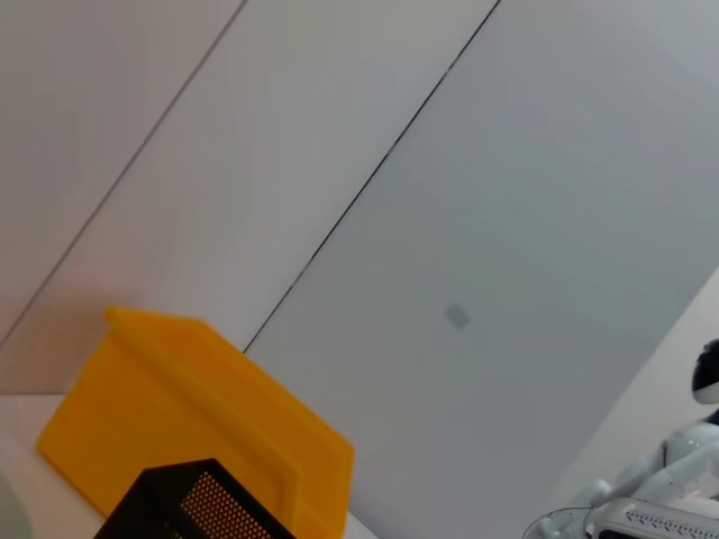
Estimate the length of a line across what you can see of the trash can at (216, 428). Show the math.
Actual size ≈ 22.6 cm
Edges: (60, 404), (352, 449)
Apparent size = √((352 - 60)² + (449 - 404)²) = 295 px
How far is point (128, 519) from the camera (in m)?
0.327
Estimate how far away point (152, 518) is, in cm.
32.4
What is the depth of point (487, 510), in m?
0.806
